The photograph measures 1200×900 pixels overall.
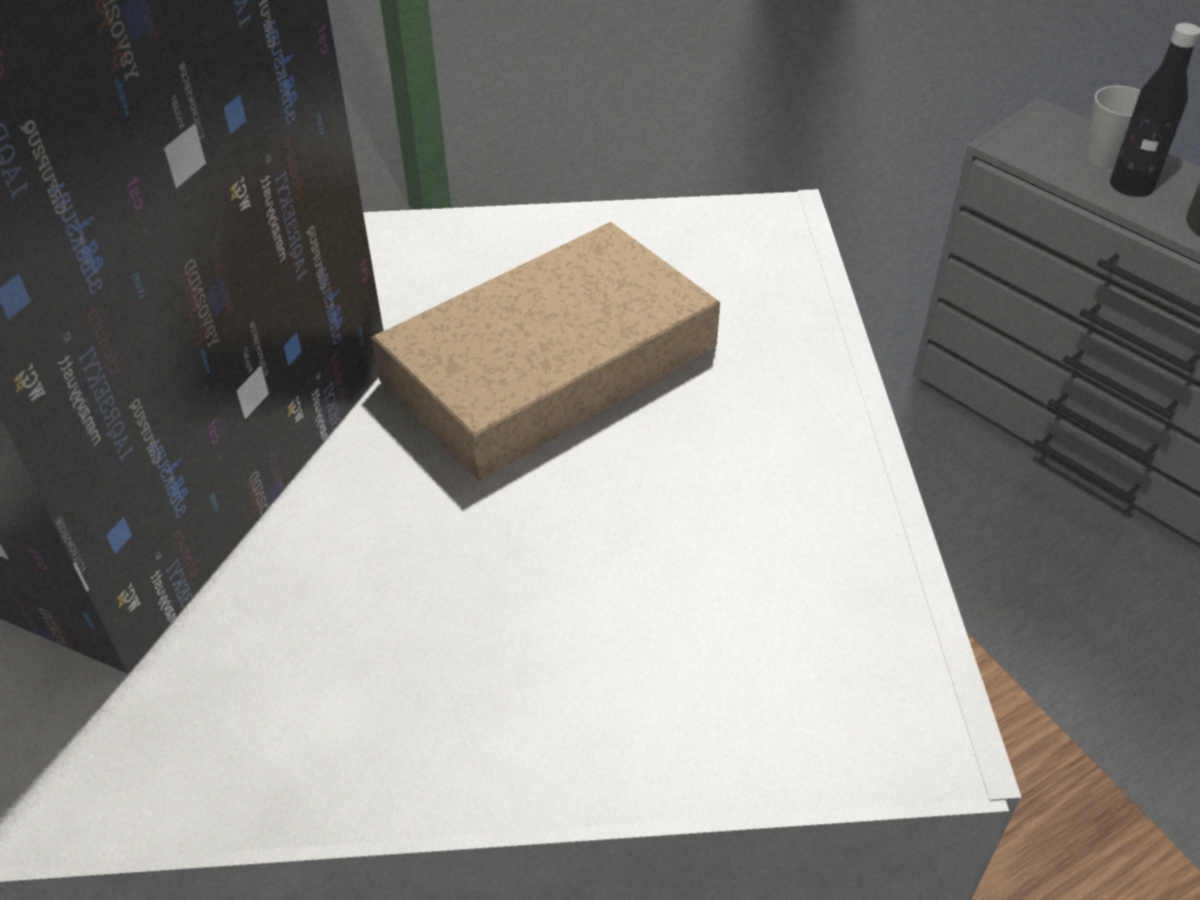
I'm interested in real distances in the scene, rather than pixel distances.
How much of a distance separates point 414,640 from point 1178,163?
66.90 inches

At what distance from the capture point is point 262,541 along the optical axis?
16.22 inches

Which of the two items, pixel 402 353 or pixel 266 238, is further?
pixel 402 353

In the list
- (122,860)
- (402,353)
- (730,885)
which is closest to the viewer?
(122,860)

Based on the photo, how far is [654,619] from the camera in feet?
1.277

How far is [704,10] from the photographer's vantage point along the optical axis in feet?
9.931

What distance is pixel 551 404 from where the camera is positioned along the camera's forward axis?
1.412 feet

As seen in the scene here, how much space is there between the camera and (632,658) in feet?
1.244

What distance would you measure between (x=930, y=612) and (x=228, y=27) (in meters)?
0.267

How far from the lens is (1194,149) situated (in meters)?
2.596

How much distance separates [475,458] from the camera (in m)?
0.421

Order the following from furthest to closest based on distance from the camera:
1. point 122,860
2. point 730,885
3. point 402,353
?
point 402,353
point 730,885
point 122,860

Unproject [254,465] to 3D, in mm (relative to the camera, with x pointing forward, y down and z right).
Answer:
(406, 5, -113)

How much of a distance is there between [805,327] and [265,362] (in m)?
0.208

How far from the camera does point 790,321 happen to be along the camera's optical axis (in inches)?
19.20

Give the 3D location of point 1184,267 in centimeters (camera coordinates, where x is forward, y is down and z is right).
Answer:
(163.4, -23.9, 76.7)

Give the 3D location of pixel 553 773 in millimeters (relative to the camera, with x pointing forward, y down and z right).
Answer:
(353, 92, -13)

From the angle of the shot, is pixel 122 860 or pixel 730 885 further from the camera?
pixel 730 885

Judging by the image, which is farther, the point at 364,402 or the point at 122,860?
the point at 364,402

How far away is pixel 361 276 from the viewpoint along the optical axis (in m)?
0.433

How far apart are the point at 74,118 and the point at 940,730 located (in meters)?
0.281

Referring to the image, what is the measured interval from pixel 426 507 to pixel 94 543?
11.3 centimetres

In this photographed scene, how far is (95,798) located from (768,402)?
0.257 m
